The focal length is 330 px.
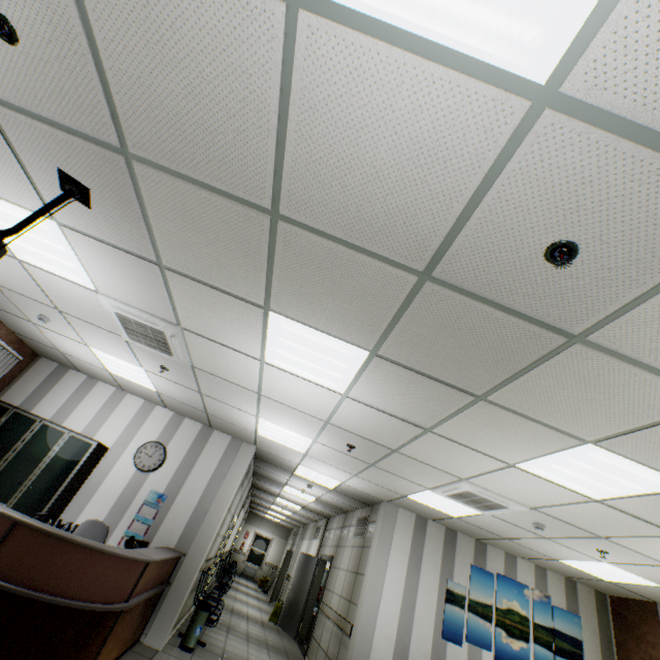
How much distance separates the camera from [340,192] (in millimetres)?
1777

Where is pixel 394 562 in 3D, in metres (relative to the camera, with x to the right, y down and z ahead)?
(1.25, 4.50, 6.39)

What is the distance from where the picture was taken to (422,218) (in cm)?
174

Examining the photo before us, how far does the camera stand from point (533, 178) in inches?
56.2

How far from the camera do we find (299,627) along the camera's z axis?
9516 millimetres

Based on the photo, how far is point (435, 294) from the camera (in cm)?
211

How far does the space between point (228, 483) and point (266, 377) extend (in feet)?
12.1

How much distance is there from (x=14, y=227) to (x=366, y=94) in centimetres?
236

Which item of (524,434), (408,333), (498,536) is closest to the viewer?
(408,333)

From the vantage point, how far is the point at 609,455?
287cm

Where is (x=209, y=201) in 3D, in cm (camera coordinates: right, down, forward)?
(-78, -83, 213)

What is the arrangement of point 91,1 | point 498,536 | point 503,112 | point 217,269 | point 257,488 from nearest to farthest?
point 503,112, point 91,1, point 217,269, point 498,536, point 257,488

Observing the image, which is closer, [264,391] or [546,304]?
[546,304]

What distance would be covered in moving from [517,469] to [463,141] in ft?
11.9

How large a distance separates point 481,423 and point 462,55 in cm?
290

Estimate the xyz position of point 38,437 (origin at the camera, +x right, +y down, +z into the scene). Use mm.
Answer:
(-5114, 1892, 5793)

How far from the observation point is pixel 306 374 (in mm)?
3596

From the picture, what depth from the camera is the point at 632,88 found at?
1.12 meters

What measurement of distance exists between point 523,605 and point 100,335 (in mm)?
9019

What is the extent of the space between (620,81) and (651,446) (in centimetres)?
275

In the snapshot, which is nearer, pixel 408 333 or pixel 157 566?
pixel 408 333

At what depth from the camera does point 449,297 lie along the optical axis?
210 cm
